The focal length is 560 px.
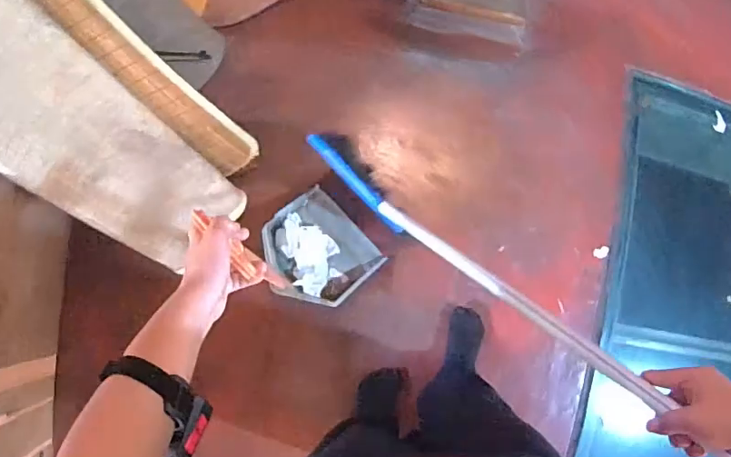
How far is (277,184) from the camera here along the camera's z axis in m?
1.288

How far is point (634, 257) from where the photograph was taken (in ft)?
4.301

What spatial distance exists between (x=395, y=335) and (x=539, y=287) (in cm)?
37.3

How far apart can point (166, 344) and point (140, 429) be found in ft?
0.269

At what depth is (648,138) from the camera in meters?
1.320

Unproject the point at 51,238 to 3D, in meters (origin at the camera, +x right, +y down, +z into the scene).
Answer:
(-0.780, 0.017, 1.229)

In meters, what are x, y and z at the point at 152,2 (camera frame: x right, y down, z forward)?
(-0.458, -0.486, 1.066)

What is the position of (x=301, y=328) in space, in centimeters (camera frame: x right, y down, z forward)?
(-15.0, 23.0, 127.7)

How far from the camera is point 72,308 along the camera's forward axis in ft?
4.468

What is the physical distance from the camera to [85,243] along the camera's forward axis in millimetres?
1422

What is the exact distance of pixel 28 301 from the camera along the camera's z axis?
3.663 feet

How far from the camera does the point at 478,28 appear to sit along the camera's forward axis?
1179 mm

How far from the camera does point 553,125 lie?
1.411m

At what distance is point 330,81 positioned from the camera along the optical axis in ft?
4.435
